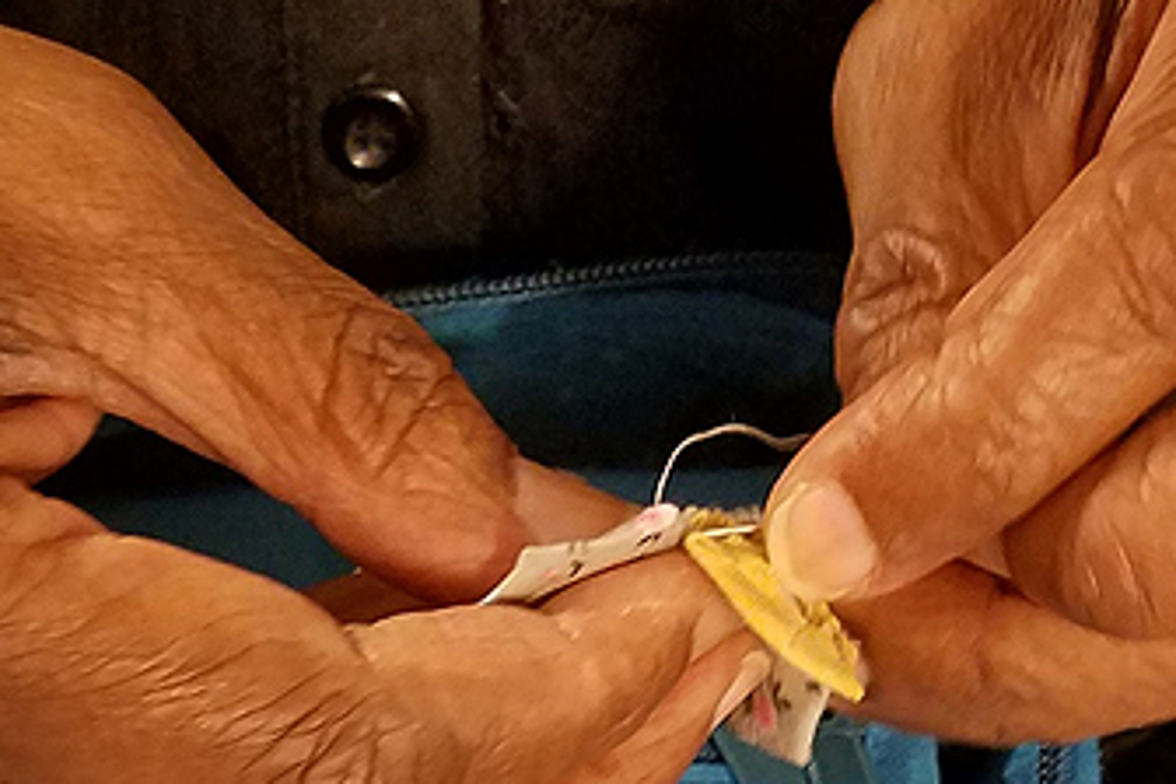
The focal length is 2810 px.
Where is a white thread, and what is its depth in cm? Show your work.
Position in the image: (715, 435)
Endpoints: (663, 467), (803, 435)
Size in the image = √((803 − 663)² + (467 − 435)²) = 144 px
Physical size ≈ 2.0 cm
Distance = focal length × physical size ÷ size in the image = 2810 × 2.0 ÷ 144 = 39.0 cm
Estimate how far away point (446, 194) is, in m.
0.398
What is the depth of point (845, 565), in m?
0.330
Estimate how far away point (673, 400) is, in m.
0.414
